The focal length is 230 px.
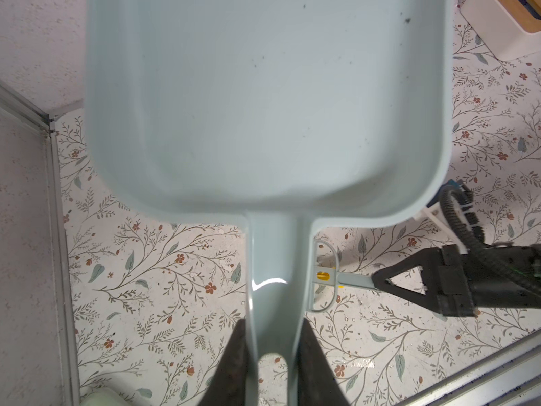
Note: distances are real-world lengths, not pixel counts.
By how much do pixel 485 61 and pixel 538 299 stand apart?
549mm

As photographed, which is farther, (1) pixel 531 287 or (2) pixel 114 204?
(2) pixel 114 204

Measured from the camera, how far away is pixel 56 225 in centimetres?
45.0

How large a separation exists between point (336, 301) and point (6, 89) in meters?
0.764

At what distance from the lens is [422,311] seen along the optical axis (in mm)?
372

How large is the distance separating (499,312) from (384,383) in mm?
220

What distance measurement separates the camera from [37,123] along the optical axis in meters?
0.532

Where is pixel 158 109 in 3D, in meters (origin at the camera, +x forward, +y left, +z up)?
(0.090, 0.044, 0.035)

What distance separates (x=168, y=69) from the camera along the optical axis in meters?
0.089

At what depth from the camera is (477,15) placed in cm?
52.8

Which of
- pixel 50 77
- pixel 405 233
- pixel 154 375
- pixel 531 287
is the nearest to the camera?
pixel 531 287

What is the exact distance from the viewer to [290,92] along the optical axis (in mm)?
92

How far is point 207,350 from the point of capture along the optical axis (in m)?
0.369

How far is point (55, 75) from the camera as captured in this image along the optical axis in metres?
0.489

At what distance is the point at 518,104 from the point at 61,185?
3.170ft

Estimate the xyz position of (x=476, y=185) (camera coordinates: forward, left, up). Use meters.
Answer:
(0.431, -0.394, 0.031)

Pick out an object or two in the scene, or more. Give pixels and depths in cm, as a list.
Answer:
- pale blue dustpan (265, 105): 9.2 cm

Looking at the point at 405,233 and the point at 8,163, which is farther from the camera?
the point at 8,163
